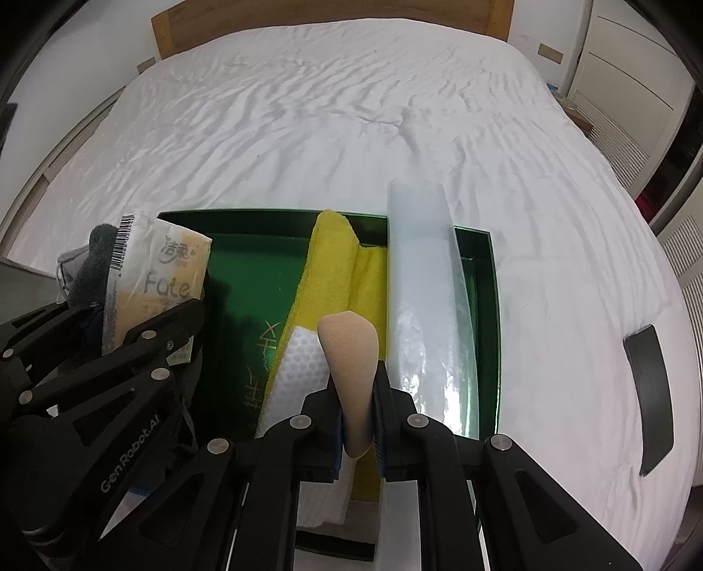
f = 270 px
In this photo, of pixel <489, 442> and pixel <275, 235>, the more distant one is pixel <275, 235>.
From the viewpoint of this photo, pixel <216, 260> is 0.241 metres away.
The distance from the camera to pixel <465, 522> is 0.040 metres.
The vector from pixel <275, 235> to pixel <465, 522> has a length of 0.256 metres.
